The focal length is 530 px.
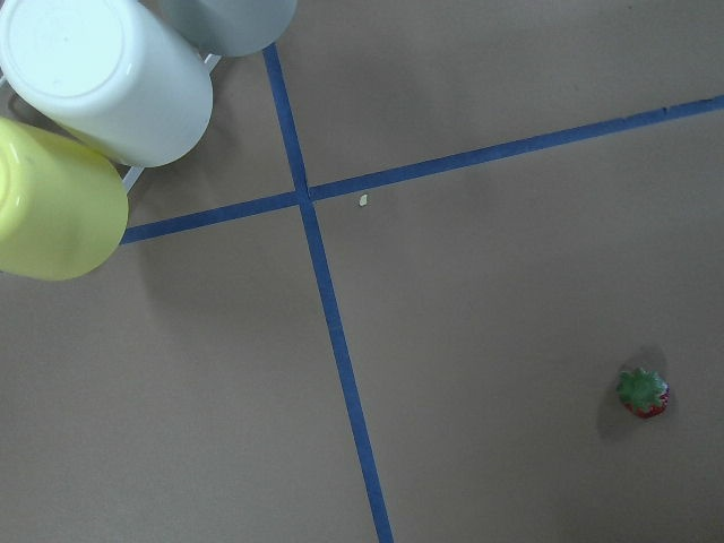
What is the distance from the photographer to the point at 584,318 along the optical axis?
36.8 centimetres

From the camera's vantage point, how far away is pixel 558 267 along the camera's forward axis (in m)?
0.368

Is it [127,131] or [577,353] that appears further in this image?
[577,353]

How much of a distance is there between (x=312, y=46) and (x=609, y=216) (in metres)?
0.238

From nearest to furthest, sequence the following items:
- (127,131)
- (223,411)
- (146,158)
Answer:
(127,131) < (146,158) < (223,411)

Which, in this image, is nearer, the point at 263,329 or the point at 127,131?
the point at 127,131

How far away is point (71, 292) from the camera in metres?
0.349

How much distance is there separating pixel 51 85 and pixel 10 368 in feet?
0.751

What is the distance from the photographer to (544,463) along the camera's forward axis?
365mm

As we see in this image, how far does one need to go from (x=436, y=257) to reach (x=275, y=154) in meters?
0.131

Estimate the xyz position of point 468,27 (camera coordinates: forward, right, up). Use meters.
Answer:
(0.368, 0.074, 0.173)

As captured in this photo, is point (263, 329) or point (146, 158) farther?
point (263, 329)

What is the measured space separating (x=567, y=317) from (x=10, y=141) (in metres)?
0.334

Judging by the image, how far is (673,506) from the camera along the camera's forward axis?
369mm

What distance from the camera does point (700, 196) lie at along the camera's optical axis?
37.5cm

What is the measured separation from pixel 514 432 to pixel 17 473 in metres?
0.334

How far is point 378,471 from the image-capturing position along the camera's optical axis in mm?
359

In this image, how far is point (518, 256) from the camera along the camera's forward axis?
36.7cm

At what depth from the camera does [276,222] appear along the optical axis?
358 millimetres

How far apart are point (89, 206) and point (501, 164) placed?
0.851ft

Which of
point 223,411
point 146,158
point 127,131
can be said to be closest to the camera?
point 127,131

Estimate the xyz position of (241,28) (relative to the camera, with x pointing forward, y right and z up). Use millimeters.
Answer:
(263, -60, 123)

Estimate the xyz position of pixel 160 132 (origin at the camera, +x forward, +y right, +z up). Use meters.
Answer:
(0.246, -0.094, 0.066)
